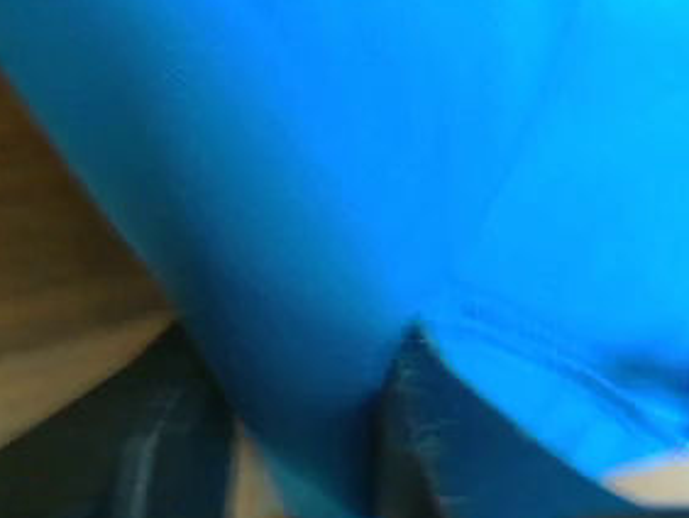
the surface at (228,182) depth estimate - 117 mm
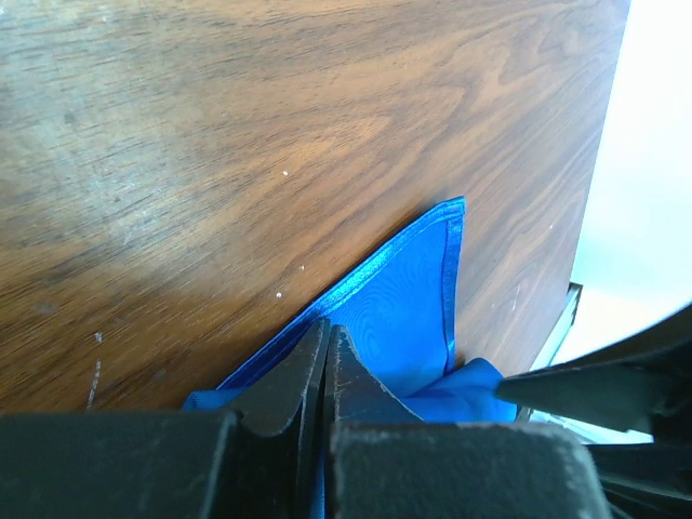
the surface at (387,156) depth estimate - 157 mm
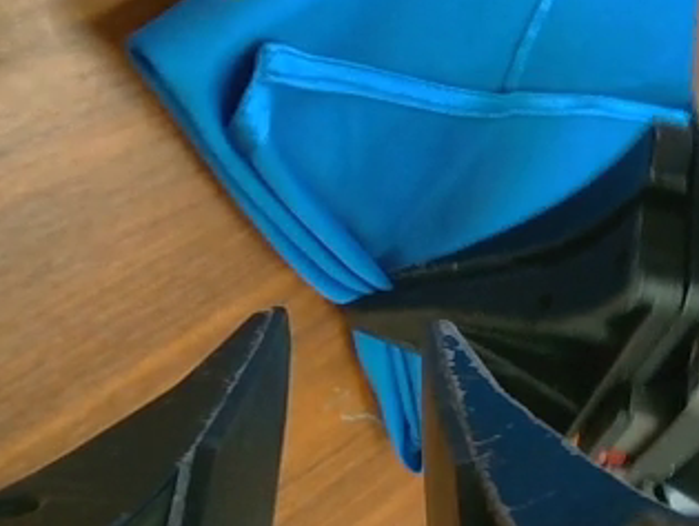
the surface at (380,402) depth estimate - 332 mm
